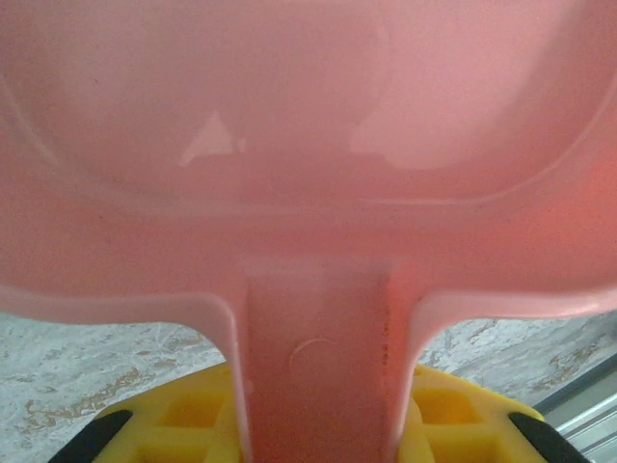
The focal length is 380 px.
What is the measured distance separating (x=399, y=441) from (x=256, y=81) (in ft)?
0.229

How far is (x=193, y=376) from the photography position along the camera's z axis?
7.5cm

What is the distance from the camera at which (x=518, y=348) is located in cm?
16.8

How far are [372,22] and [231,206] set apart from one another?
1.78 inches

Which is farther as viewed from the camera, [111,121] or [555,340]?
[555,340]

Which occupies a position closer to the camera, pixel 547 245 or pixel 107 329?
pixel 547 245

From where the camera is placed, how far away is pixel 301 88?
76 millimetres

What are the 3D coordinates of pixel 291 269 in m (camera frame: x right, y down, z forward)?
(-0.003, 0.005, 0.056)

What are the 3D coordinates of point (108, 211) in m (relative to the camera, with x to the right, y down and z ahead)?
(-0.041, -0.004, 0.075)

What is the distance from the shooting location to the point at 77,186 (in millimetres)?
76

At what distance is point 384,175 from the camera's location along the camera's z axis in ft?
0.264

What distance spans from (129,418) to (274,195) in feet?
0.158

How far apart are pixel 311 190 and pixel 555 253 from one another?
1.81 inches

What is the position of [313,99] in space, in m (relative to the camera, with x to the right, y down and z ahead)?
(0.000, -0.027, 0.076)

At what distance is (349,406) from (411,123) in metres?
0.055

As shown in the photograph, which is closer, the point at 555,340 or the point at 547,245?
the point at 547,245

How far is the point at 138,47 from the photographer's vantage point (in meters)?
0.072

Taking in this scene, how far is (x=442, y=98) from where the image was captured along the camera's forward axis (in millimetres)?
77

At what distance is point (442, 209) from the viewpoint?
77mm

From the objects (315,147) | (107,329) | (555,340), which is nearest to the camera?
(315,147)

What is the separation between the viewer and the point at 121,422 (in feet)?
0.202

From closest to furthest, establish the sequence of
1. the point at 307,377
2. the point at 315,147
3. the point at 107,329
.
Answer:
the point at 307,377 → the point at 315,147 → the point at 107,329

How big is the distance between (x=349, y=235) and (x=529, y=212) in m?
0.036
